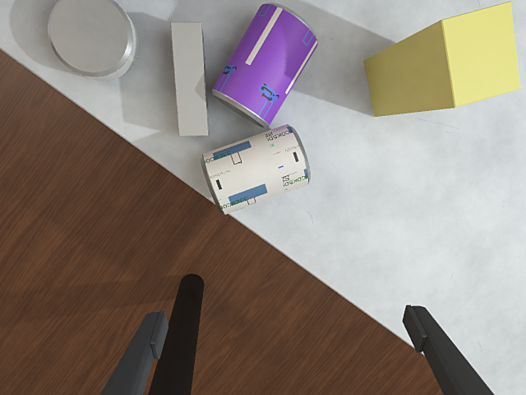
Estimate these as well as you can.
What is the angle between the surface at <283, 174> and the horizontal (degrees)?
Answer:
17°
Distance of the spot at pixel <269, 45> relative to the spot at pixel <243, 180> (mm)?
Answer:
137 mm
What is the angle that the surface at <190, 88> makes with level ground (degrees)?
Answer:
0°
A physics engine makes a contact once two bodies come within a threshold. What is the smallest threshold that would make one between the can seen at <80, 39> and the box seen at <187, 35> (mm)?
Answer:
42 mm
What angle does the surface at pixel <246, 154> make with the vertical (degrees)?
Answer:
53°
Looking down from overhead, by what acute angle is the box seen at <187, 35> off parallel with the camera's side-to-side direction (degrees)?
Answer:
88°
